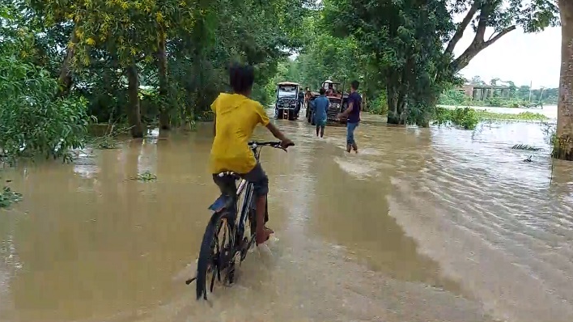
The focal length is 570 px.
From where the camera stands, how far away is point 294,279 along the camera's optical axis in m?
4.91

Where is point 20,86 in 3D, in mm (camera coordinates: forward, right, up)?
(8650, -4062, 1144)

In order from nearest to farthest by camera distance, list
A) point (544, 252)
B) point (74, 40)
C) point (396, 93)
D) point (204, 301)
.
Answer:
point (204, 301), point (544, 252), point (74, 40), point (396, 93)

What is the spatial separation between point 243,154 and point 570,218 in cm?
536

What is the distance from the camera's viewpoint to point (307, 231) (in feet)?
21.4

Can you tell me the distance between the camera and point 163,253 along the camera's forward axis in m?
5.49

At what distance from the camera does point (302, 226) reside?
6732 mm

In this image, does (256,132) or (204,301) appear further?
(256,132)

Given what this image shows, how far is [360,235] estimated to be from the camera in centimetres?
646

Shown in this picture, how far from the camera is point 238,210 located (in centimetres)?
479

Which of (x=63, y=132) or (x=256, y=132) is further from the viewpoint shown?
(x=256, y=132)

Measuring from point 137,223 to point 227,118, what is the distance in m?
2.69

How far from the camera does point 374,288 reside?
4.75 metres

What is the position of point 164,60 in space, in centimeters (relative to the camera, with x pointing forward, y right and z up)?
(1822, -392, 325)

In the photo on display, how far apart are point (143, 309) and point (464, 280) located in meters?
2.78

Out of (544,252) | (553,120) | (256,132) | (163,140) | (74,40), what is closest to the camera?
(544,252)

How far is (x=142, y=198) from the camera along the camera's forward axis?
8.06 m

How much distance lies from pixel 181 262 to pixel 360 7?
24.3 metres

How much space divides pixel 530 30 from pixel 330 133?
12.3m

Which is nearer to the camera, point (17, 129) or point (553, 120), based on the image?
point (17, 129)

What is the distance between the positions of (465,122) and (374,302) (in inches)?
1028

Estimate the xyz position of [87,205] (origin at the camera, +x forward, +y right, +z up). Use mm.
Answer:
(7461, -2631, -593)

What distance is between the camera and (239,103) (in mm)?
4553
